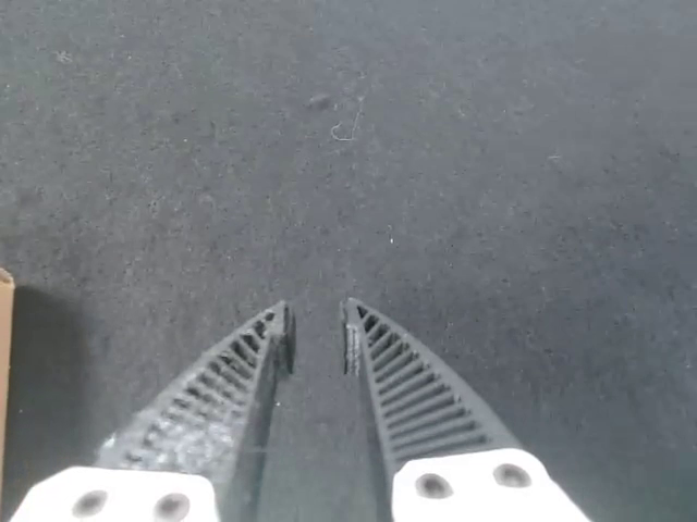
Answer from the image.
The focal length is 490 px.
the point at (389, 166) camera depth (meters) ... 0.213
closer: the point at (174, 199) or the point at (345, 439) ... point at (345, 439)
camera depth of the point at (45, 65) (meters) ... 0.254
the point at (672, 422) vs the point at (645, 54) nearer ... point at (672, 422)
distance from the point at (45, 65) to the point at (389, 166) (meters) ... 0.187
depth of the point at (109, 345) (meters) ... 0.184
